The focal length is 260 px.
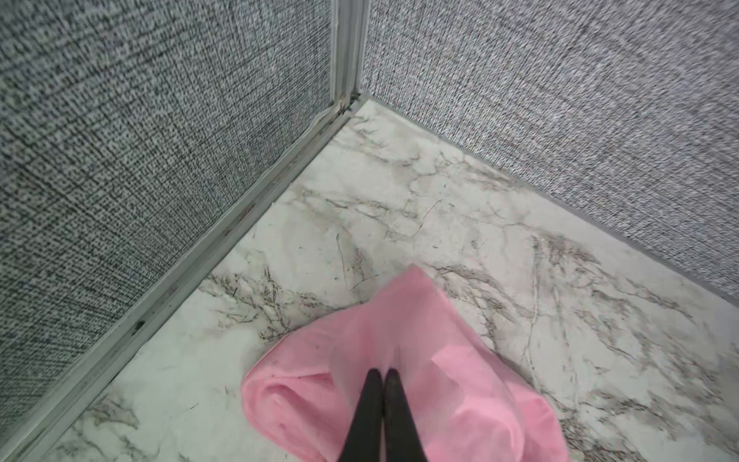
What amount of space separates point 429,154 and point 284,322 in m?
0.31

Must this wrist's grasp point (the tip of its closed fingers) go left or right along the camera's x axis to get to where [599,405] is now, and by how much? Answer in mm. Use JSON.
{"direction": "right", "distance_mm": 249}

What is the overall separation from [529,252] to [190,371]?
0.42 meters

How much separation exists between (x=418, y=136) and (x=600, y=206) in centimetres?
32.1

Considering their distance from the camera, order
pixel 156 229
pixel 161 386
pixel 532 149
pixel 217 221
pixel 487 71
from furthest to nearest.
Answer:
pixel 532 149
pixel 487 71
pixel 217 221
pixel 156 229
pixel 161 386

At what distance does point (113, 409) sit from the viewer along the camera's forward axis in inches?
8.38

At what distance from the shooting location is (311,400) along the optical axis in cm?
22.9

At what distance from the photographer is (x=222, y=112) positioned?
0.923ft

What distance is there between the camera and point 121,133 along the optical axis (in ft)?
0.68

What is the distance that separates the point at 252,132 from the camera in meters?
0.34

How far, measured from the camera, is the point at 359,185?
359 millimetres

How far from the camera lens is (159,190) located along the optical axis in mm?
256

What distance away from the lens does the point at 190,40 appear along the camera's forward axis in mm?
220

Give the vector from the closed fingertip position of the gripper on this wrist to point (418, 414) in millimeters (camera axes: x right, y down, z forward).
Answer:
(24, 51, 65)

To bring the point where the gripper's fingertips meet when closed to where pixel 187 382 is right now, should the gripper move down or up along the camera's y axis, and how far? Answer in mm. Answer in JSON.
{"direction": "down", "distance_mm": 70}

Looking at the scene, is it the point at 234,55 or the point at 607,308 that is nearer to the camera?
the point at 234,55

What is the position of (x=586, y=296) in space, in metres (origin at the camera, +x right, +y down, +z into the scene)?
(0.281, 0.075, 0.353)

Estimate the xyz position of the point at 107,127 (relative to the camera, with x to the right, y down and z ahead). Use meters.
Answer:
(-0.207, -0.078, 0.196)

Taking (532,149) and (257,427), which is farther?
(532,149)

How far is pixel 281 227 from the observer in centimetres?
30.9

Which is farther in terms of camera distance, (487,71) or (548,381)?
(487,71)

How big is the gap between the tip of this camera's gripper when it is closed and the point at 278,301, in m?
0.21

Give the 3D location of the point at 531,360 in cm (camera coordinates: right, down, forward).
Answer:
(17.5, 13.3, 29.9)

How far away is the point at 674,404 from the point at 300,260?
0.47 m

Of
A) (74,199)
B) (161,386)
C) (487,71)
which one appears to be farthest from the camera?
(487,71)

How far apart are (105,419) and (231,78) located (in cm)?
30.8

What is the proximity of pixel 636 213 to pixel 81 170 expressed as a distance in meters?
0.67
